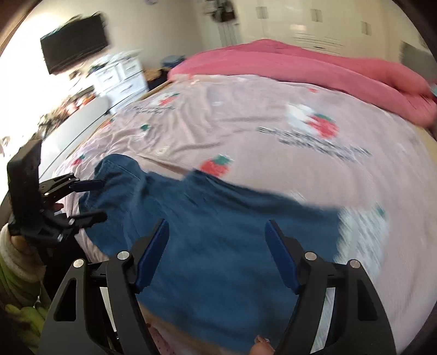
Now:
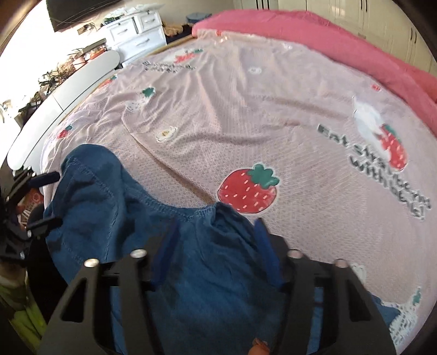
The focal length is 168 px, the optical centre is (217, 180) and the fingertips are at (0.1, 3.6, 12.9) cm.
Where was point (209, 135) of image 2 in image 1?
[189, 146]
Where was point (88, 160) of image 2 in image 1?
[117, 161]
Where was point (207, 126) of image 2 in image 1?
[187, 142]
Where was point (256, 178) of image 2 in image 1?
[217, 161]
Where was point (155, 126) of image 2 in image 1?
[154, 148]
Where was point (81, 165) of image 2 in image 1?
[112, 163]
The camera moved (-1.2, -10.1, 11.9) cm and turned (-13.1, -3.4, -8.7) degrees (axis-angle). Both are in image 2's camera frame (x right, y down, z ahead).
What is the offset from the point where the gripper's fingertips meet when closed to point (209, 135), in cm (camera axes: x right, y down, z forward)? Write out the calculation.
In image 1: (189, 146)
Lens distortion: small
Without the rotation = (189, 146) rotated by (13.1, 3.4, 8.7) degrees = (206, 100)
Shift in y = 100 − 135 = -35 px
Pixels from centre = 100 − 180 = -80 px
Depth = (focal length × move down − pixels from centre × move ahead) / shift = (168 × (-10.1) − (-80) × 11.9) / (-35) = (-1696.8 − (-952)) / (-35) = -744.8 / (-35) = 21.3 cm
Right of the camera ≈ -1.0 cm
Down from the camera ≈ -5.9 cm
From the fingertips = (right, down, depth) − fingertips = (-1.0, -5.9, 21.3) − (0.1, 3.6, 12.9) = (-1.1, -9.5, 8.4) cm
Between the fingers? no
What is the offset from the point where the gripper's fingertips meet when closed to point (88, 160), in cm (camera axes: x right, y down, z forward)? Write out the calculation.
In image 1: (117, 161)
Lens distortion: noticeable, but triangulation still works here
Without the rotation = (117, 161) rotated by (13.1, 3.4, 8.7) degrees = (131, 107)
Shift in y = 107 − 160 = -53 px
Pixels from centre = 107 − 180 = -73 px
Depth = (focal length × move down − pixels from centre × move ahead) / shift = (168 × (-10.1) − (-73) × 11.9) / (-53) = (-1696.8 − (-868.7)) / (-53) = -828.1 / (-53) = 15.6 cm
Right of the camera ≈ -15.3 cm
Down from the camera ≈ -2.4 cm
From the fingertips = (right, down, depth) − fingertips = (-15.3, -2.4, 15.6) − (0.1, 3.6, 12.9) = (-15.4, -6.0, 2.7) cm
Between the fingers? no
